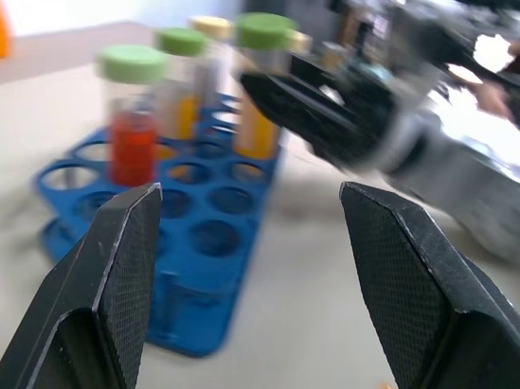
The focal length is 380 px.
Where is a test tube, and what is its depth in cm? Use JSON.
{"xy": [184, 44], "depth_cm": 24.3}
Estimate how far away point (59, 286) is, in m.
0.063
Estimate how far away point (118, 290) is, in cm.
6.7
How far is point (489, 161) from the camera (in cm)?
24.9
